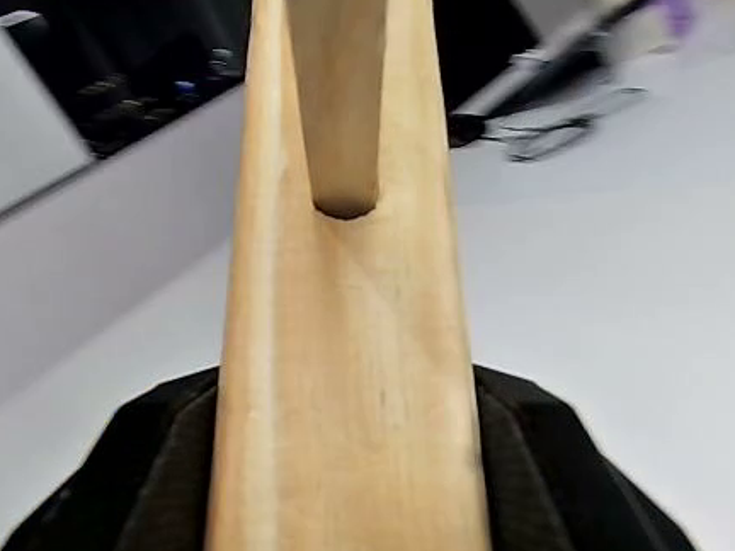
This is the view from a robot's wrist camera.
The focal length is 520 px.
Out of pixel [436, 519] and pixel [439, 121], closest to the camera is pixel [436, 519].
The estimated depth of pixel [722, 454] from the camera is 9.0 inches.
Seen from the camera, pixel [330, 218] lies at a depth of 3.6 inches.
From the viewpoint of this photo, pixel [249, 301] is 3.3 inches away.
